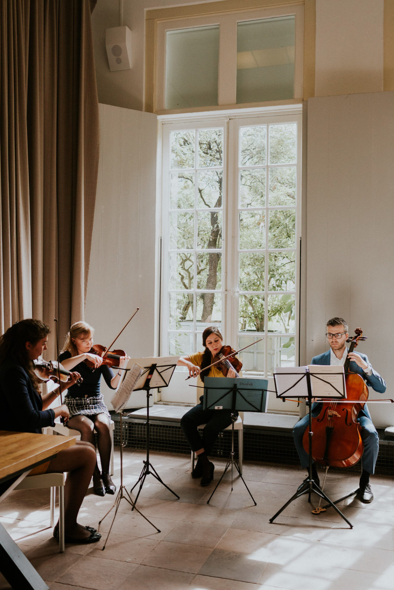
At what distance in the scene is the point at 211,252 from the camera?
4.65 m

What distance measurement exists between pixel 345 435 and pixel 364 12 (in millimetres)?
3327

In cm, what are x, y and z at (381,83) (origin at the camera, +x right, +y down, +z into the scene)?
(148, -170, 411)

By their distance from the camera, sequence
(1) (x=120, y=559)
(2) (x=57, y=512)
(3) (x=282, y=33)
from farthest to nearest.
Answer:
(3) (x=282, y=33) > (2) (x=57, y=512) > (1) (x=120, y=559)

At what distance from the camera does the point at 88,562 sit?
2443 mm

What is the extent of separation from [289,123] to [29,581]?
388 centimetres

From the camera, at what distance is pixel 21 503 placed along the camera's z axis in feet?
10.2

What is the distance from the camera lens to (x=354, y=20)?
13.6ft

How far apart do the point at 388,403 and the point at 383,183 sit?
171 centimetres

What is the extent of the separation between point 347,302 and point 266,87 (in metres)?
2.01

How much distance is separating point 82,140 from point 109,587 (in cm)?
326

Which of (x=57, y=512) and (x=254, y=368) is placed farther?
(x=254, y=368)

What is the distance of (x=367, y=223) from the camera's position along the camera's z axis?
4.03 m

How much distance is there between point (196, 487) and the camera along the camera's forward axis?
344cm

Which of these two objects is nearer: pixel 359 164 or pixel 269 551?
pixel 269 551

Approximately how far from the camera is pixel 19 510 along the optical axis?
3018 millimetres

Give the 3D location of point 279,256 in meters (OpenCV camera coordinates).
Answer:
(0.72, -0.34, 4.48)

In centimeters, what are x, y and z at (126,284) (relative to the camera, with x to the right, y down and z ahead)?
(-62, -9, 449)

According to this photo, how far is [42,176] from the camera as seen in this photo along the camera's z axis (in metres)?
3.92

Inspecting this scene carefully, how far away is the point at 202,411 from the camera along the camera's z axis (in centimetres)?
369

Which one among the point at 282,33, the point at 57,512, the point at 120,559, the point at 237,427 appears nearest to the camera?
the point at 120,559

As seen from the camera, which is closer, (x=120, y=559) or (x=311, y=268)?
(x=120, y=559)

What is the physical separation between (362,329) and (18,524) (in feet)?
9.09
